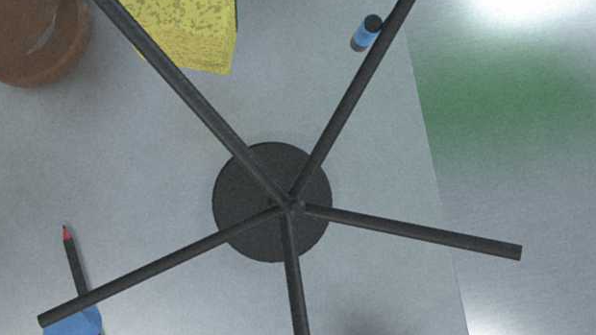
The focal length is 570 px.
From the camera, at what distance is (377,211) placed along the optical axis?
0.580 m

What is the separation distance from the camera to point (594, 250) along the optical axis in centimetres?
123.9

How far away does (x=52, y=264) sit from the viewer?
21.63 inches

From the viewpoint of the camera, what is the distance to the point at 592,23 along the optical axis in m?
1.265

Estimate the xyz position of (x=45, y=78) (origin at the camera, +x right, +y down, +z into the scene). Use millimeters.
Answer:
(-247, -87, 532)

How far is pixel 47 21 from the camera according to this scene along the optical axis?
473 millimetres

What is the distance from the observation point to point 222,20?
31.5 cm

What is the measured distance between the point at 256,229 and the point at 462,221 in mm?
768

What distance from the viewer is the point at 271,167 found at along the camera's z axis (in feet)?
1.834

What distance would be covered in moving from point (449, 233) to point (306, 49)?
13.93 inches

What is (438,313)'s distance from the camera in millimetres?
580

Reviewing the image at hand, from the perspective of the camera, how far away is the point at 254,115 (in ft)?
1.883

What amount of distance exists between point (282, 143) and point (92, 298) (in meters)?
0.297

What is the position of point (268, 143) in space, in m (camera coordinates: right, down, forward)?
(-0.030, -0.024, 0.561)

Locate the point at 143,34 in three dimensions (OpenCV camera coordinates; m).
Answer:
(-0.077, -0.067, 0.274)
